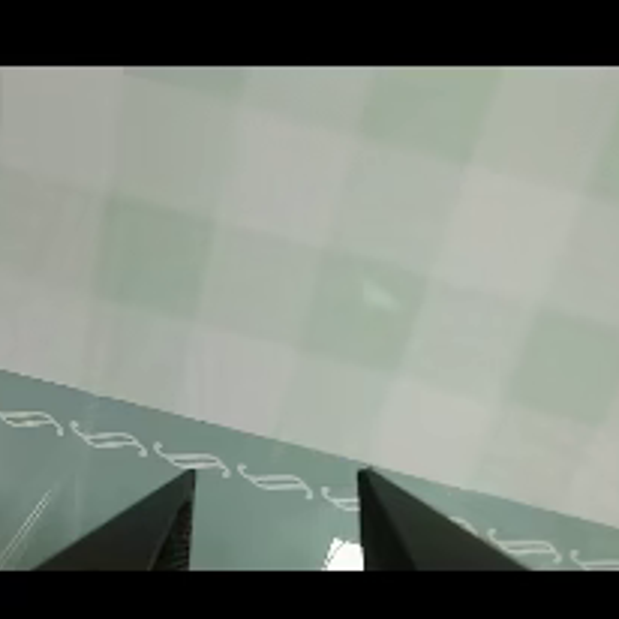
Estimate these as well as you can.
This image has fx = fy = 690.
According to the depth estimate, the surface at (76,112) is 24.4cm from the camera.
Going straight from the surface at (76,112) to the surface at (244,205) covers 6.7cm.
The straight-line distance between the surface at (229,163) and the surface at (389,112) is 5.7cm.
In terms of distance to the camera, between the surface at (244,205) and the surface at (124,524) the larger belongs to the surface at (244,205).
